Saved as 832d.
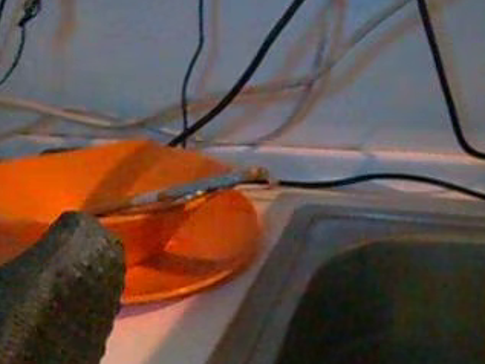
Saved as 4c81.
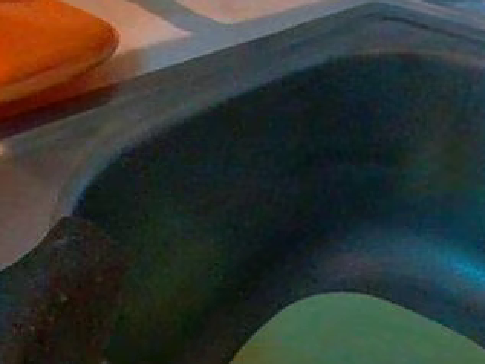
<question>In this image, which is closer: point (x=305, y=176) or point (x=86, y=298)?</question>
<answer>point (x=86, y=298)</answer>
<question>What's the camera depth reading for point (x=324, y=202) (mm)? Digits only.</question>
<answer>413</answer>
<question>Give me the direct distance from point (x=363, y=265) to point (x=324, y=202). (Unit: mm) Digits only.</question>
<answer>60</answer>
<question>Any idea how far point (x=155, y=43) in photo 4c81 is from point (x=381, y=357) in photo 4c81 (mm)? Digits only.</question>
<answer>226</answer>
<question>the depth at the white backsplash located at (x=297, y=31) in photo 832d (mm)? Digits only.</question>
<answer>569</answer>
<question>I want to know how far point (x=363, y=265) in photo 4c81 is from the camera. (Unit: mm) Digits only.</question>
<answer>436</answer>
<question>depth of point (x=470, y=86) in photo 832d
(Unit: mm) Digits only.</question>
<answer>542</answer>
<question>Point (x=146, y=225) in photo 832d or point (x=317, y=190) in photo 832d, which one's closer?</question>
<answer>point (x=146, y=225) in photo 832d</answer>
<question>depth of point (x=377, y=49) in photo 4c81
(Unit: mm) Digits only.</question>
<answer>397</answer>
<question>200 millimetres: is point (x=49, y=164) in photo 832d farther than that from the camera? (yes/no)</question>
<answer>yes</answer>
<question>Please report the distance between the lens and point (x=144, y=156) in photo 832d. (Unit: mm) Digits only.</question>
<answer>542</answer>
